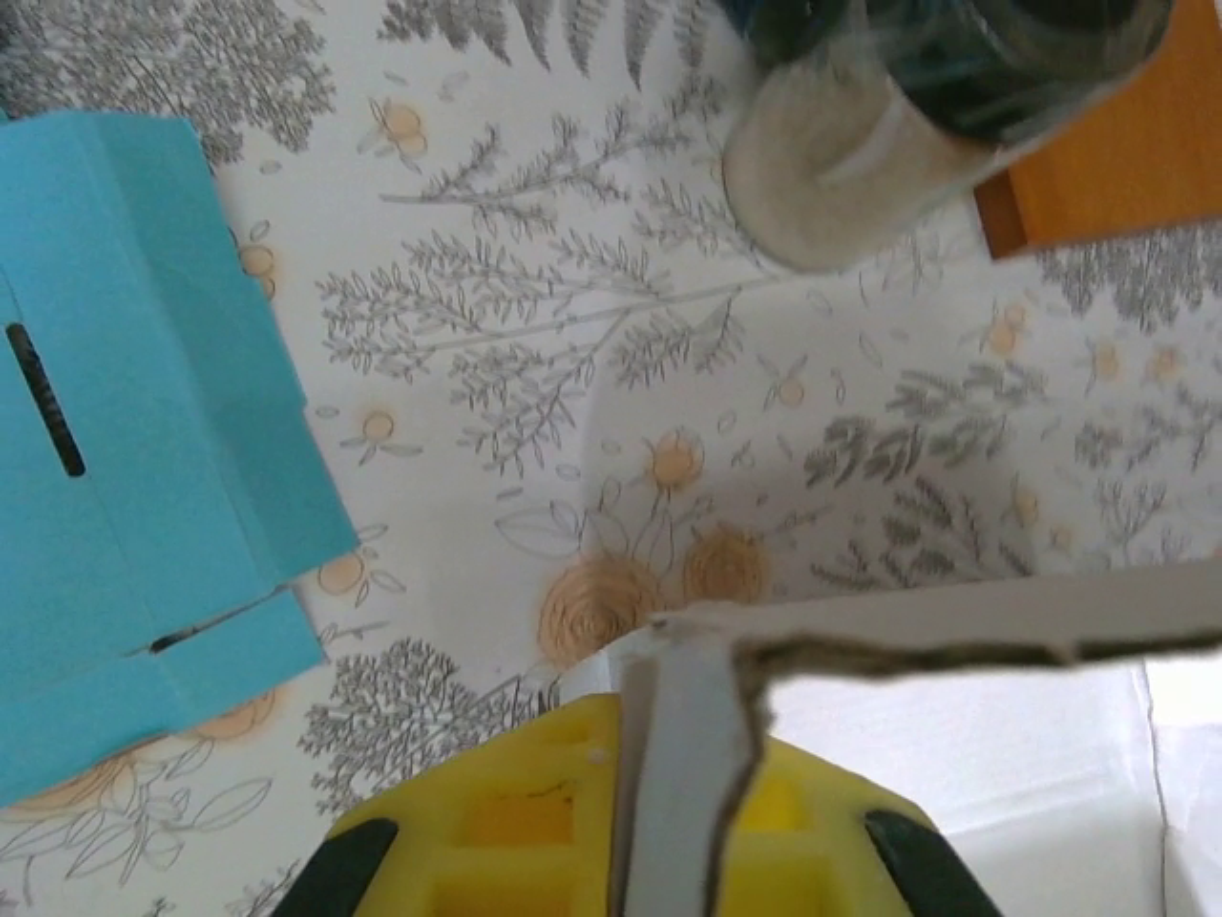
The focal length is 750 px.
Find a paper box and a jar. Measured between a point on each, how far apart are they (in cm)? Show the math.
Paper box: at (167, 495), depth ≈ 18.4 cm
Jar: at (892, 104), depth ≈ 17.2 cm
Gap across the image ≈ 19.9 cm
Depth gap = 18.4 − 17.2 = 1.2 cm
Straight-line distance = √(gap across the image² + depth gap²) = √(19.9² + 1.2²) = 19.9 cm
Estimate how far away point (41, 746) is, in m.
0.180
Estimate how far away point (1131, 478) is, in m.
0.282
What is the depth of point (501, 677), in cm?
21.8
